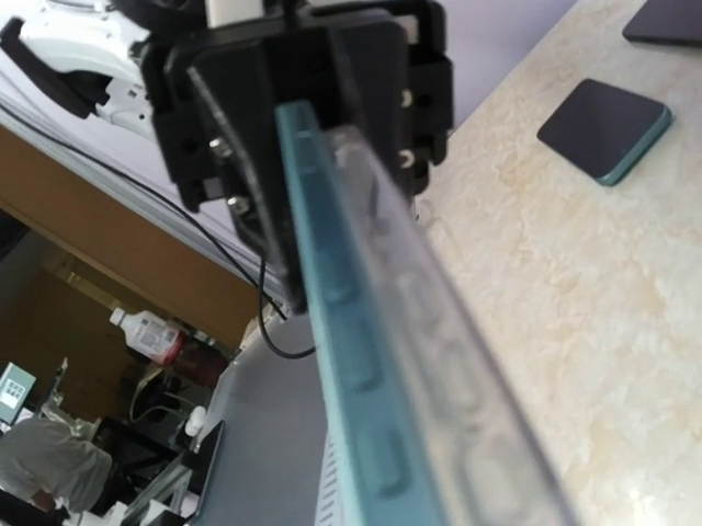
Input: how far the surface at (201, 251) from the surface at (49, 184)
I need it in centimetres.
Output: In the real scene, the surface at (201, 251) and the surface at (49, 184) are separated by 105.0 cm, point to point.
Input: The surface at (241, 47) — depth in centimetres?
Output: The surface at (241, 47) appears at a camera distance of 14.6 cm.
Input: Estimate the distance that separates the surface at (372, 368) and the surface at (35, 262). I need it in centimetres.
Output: The segment joining the surface at (372, 368) and the surface at (35, 262) has a length of 685.4 cm.
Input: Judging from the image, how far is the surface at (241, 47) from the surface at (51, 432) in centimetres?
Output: The distance separating the surface at (241, 47) and the surface at (51, 432) is roughly 290.0 cm.
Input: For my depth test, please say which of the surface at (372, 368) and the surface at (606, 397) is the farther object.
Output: Between the surface at (372, 368) and the surface at (606, 397), the object deeper in the scene is the surface at (606, 397).
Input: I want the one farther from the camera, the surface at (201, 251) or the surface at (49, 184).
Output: Comparing the surface at (49, 184) and the surface at (201, 251), the more distant object is the surface at (49, 184).
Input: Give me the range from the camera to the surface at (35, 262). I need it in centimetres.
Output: Judging by eye, the surface at (35, 262) is 591.8 cm from the camera.
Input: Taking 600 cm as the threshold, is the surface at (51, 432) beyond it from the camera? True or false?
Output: false
